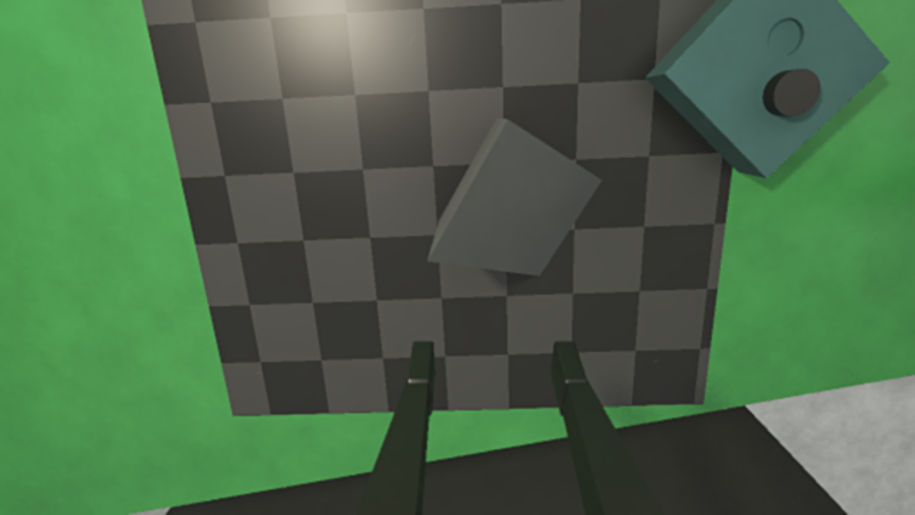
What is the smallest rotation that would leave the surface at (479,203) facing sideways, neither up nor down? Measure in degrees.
around 41°
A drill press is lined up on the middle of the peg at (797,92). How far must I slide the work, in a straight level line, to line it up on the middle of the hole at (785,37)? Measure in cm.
around 3.4 centimeters
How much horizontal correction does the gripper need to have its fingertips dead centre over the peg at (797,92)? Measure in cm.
around 21.9 centimeters
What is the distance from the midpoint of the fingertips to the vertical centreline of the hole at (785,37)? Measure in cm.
around 23.0 centimeters
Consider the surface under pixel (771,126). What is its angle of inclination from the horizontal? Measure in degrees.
around 0°
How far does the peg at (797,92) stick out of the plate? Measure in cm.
around 1.2 centimeters
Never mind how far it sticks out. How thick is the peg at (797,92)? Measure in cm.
around 2.9 centimeters
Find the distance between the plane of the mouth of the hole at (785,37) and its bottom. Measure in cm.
around 0.4 centimeters
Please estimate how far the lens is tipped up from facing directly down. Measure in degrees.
around 17°
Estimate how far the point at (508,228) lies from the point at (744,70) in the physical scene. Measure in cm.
around 18.4 centimeters
